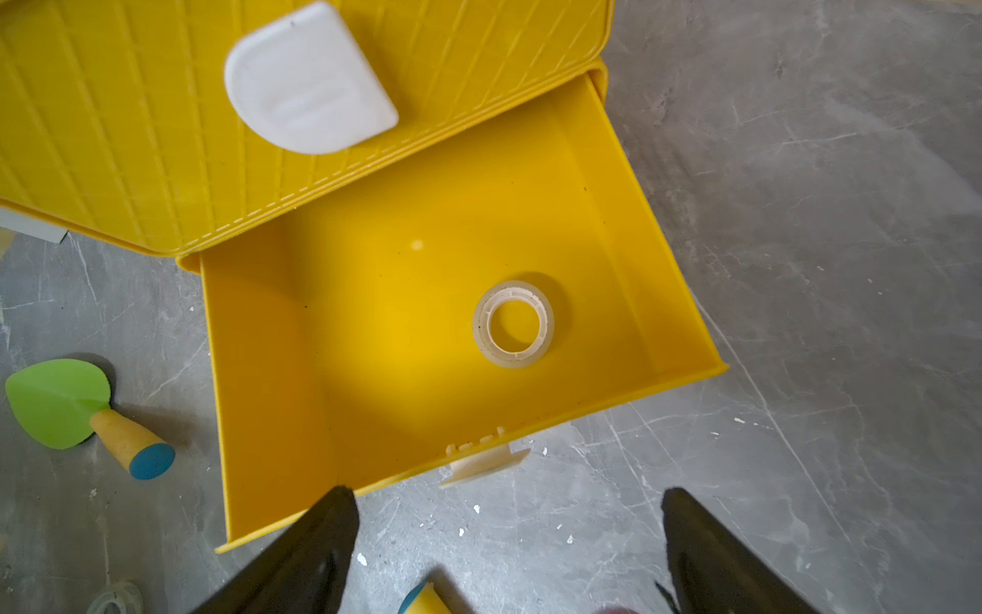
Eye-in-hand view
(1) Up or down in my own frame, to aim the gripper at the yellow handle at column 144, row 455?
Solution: Down.
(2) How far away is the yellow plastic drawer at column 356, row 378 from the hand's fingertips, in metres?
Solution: 0.125 meters.
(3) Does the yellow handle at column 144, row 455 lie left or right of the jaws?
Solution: Left.
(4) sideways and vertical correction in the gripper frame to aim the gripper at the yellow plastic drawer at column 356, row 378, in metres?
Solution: 0.081 meters to the left, 0.029 meters down.
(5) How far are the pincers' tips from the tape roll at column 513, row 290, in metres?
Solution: 0.101 meters.
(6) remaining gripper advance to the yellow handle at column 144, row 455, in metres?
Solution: 0.117 meters.
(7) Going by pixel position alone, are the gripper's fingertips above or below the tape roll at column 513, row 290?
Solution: Below.
